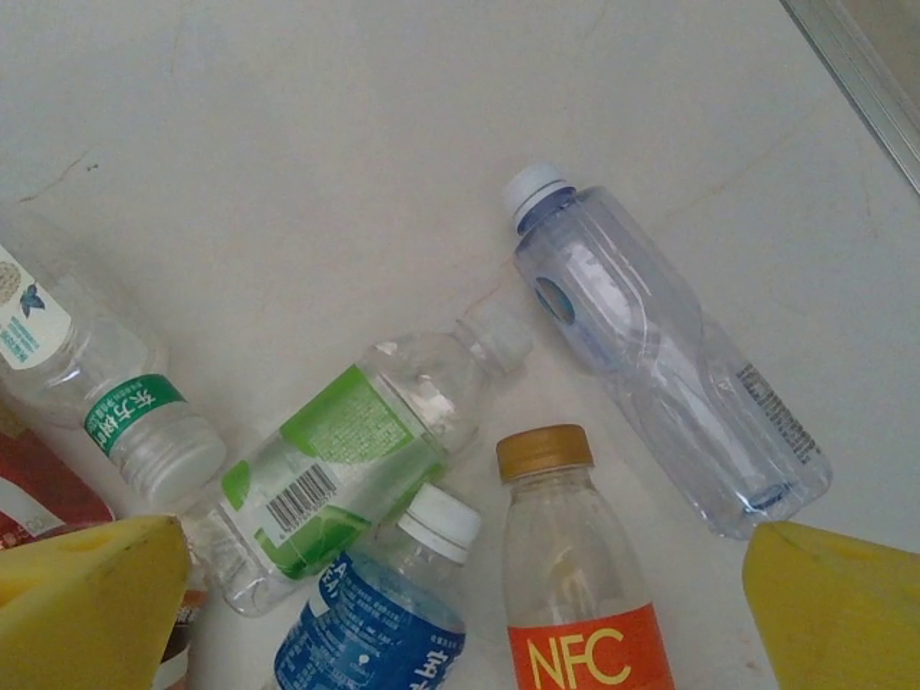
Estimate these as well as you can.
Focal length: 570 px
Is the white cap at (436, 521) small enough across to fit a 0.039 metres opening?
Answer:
yes
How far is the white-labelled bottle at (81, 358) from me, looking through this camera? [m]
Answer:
0.242 metres
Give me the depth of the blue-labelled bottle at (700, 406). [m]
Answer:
0.221 metres
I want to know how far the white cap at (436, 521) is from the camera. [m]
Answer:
0.221 metres
